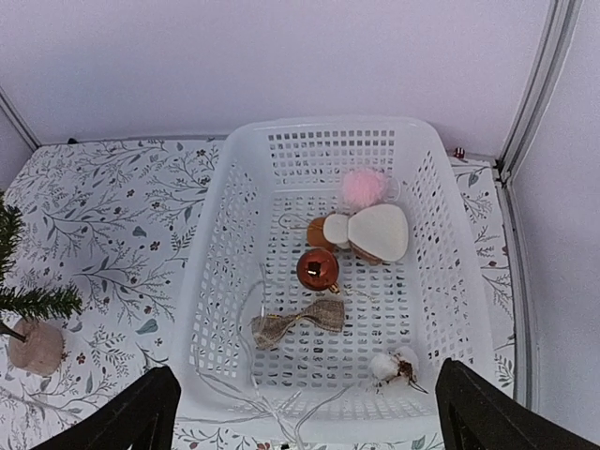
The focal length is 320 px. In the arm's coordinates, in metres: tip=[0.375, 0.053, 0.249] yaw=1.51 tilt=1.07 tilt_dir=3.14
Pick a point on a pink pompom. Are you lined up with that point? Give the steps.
Pink pompom: at (364, 187)
Spot straight below the gripper: (328, 408)
Offset right in the image ≈ 0.057 m
Offset up in the image ≈ 0.252 m
Image right, in the arm's axes = (cos(yaw), sin(yaw)) = (cos(1.51), sin(1.51)) = (0.061, 0.998)
Image up, in the arm's axes = (-sin(yaw), cos(yaw)) = (-0.998, 0.061)
Move = offset right * image right + offset up * image up = 0.057 * (0.061, 0.998) + 0.252 * (-0.998, 0.061) = (-0.248, 0.072) m
Goal = tip + move = (0.375, 0.053) + (-0.248, 0.072) = (0.127, 0.125) m
Distance to move = sqrt((-0.248)^2 + 0.072^2) = 0.258 m
Lined up (within 0.02 m)? 0.258 >= 0.02, so no
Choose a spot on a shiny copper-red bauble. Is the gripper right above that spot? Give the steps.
Shiny copper-red bauble: at (318, 268)
Spot straight below the gripper: (328, 408)
Offset right in the image ≈ -0.005 m
Offset up in the image ≈ 0.148 m
Image right, in the arm's axes = (cos(yaw), sin(yaw)) = (cos(1.51), sin(1.51)) = (0.061, 0.998)
Image up, in the arm's axes = (-sin(yaw), cos(yaw)) = (-0.998, 0.061)
Move = offset right * image right + offset up * image up = -0.005 * (0.061, 0.998) + 0.148 * (-0.998, 0.061) = (-0.148, 0.004) m
Goal = tip + move = (0.375, 0.053) + (-0.148, 0.004) = (0.227, 0.057) m
Distance to move = sqrt((-0.148)^2 + 0.004^2) = 0.148 m
Lined up (within 0.02 m)? 0.148 >= 0.02, so no
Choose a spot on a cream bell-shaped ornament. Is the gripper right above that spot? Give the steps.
Cream bell-shaped ornament: at (377, 232)
Spot straight below the gripper: (328, 408)
Offset right in the image ≈ 0.067 m
Offset up in the image ≈ 0.197 m
Image right, in the arm's axes = (cos(yaw), sin(yaw)) = (cos(1.51), sin(1.51)) = (0.061, 0.998)
Image up, in the arm's axes = (-sin(yaw), cos(yaw)) = (-0.998, 0.061)
Move = offset right * image right + offset up * image up = 0.067 * (0.061, 0.998) + 0.197 * (-0.998, 0.061) = (-0.193, 0.079) m
Goal = tip + move = (0.375, 0.053) + (-0.193, 0.079) = (0.182, 0.132) m
Distance to move = sqrt((-0.193)^2 + 0.079^2) = 0.209 m
Lined up (within 0.02 m)? 0.209 >= 0.02, so no
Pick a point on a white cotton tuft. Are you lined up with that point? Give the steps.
White cotton tuft: at (393, 365)
Spot straight below the gripper: (328, 408)
Offset right in the image ≈ 0.063 m
Offset up in the image ≈ 0.039 m
Image right, in the arm's axes = (cos(yaw), sin(yaw)) = (cos(1.51), sin(1.51)) = (0.061, 0.998)
Image up, in the arm's axes = (-sin(yaw), cos(yaw)) = (-0.998, 0.061)
Move = offset right * image right + offset up * image up = 0.063 * (0.061, 0.998) + 0.039 * (-0.998, 0.061) = (-0.035, 0.065) m
Goal = tip + move = (0.375, 0.053) + (-0.035, 0.065) = (0.340, 0.118) m
Distance to move = sqrt((-0.035)^2 + 0.065^2) = 0.074 m
Lined up (within 0.02 m)? 0.074 >= 0.02, so no
